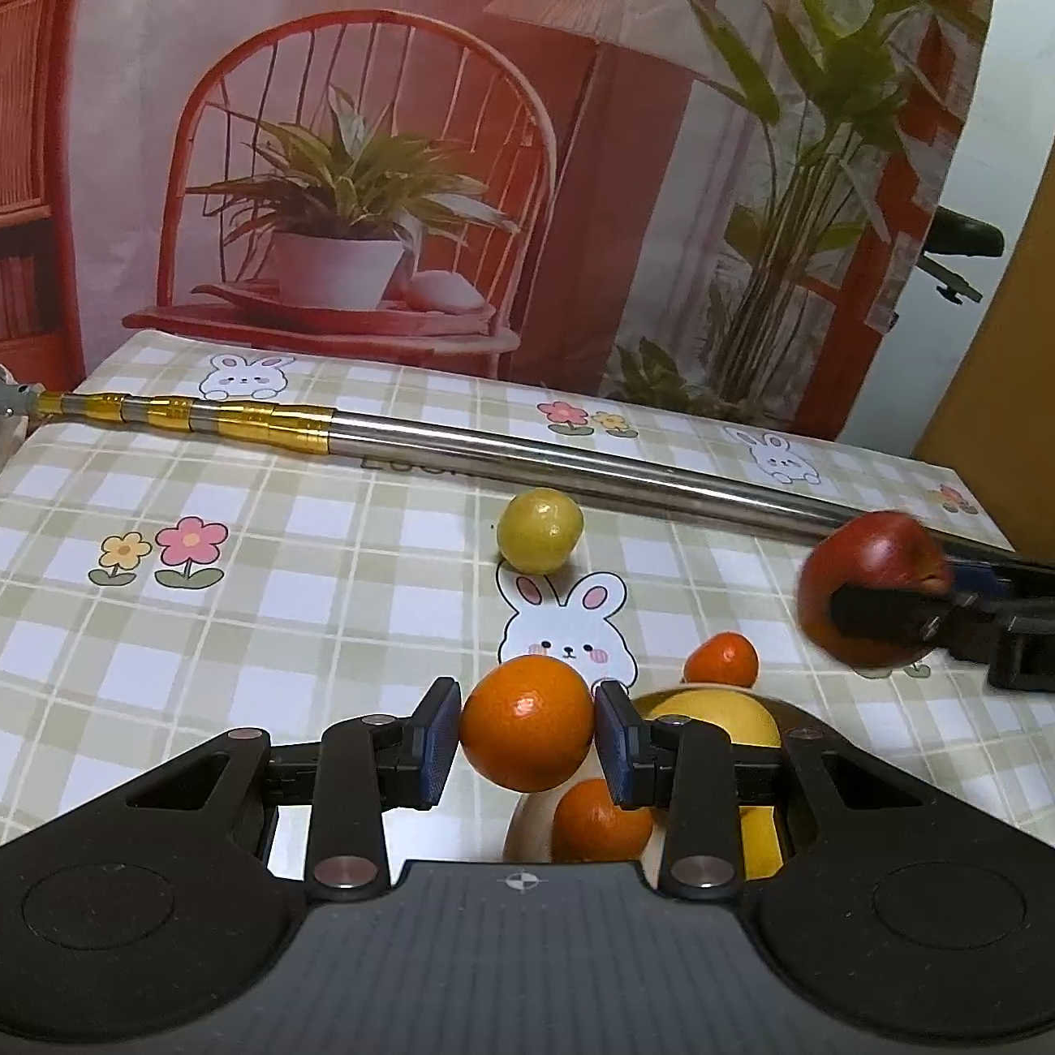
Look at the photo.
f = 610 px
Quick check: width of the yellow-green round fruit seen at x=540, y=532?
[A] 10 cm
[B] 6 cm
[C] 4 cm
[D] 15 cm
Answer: C
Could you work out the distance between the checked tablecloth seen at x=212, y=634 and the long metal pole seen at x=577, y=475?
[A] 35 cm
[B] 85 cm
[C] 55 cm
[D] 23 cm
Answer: D
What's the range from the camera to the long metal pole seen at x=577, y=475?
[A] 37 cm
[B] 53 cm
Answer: A
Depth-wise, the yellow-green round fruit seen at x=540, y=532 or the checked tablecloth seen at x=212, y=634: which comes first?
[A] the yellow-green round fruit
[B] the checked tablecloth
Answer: B
